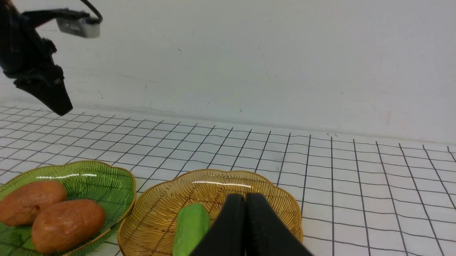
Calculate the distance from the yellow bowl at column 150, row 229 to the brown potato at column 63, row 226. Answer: 115 mm
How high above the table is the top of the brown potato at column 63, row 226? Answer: 65 mm
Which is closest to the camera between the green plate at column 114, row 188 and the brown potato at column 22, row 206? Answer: the brown potato
